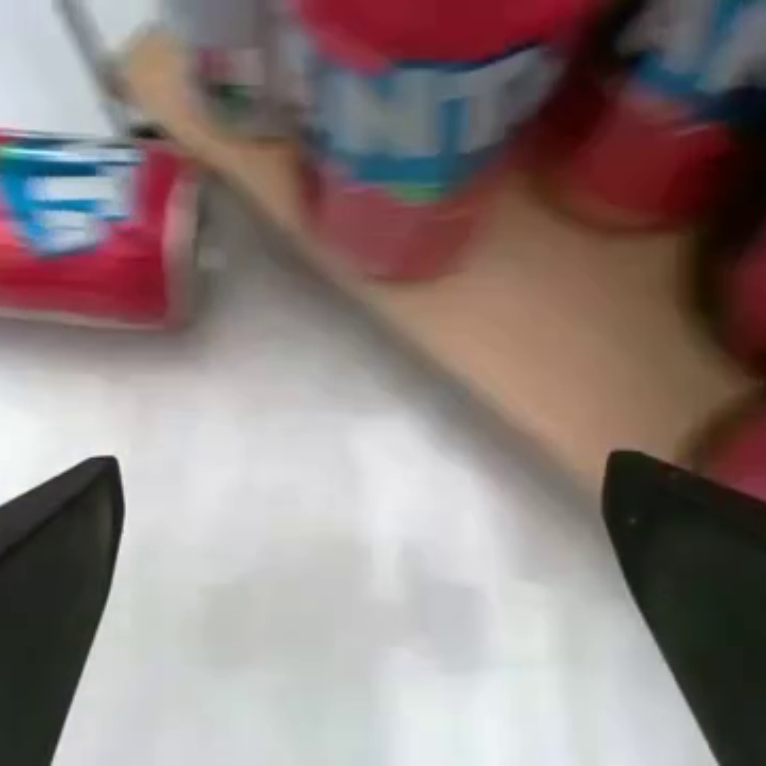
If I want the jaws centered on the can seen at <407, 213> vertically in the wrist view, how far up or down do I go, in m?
Up 0.035 metres
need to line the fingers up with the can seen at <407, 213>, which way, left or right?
Right
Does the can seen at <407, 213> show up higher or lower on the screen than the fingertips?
Higher
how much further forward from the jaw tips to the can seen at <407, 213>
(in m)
0.086 metres
